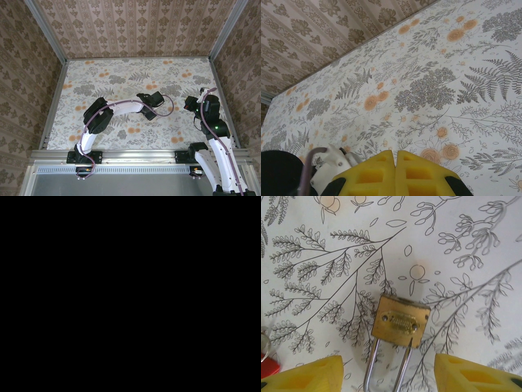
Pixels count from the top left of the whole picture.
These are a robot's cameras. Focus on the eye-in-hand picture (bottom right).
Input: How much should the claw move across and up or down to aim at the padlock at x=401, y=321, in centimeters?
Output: right 0.8 cm, then up 1.9 cm
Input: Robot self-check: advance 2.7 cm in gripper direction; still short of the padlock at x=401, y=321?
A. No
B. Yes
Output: A
